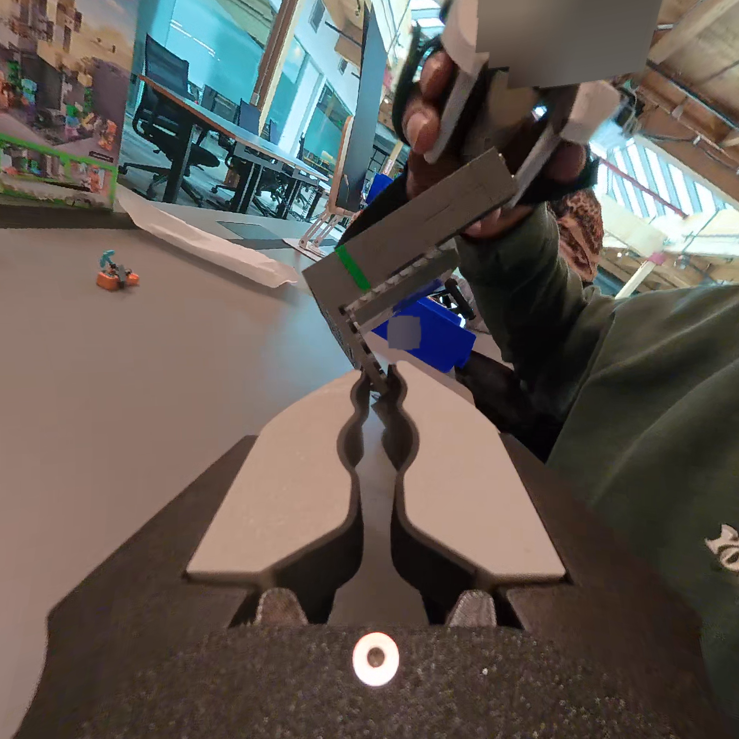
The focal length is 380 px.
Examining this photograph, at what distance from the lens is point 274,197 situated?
191.42 inches

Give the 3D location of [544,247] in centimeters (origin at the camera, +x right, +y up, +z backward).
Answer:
(13.7, 9.3, -29.6)

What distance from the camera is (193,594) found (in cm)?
5.8

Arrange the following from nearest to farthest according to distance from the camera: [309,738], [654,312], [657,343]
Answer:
[309,738]
[657,343]
[654,312]

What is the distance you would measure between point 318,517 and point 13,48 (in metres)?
0.583

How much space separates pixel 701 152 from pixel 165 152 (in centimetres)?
533.8

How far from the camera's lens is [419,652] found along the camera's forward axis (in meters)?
0.047

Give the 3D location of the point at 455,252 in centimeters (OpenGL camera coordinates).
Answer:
(2.9, 3.8, -12.7)

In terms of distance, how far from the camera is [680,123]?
4088 mm

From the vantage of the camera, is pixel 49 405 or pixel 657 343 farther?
pixel 657 343

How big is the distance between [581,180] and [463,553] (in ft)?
0.583

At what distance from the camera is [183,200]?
356.6 centimetres

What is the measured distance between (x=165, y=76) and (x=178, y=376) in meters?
4.061

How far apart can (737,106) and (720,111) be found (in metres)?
0.137

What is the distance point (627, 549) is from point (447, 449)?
0.039 metres

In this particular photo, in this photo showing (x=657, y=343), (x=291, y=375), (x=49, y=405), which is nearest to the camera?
(x=49, y=405)

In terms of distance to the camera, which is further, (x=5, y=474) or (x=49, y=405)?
(x=49, y=405)

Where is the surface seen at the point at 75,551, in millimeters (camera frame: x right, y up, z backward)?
(-139, -87, -176)

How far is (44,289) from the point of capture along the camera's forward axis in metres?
0.338

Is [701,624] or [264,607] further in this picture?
[701,624]

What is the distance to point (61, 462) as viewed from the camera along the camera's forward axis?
0.211 m

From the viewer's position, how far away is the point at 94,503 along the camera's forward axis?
0.199m

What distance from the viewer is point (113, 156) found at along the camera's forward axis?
1.745 feet
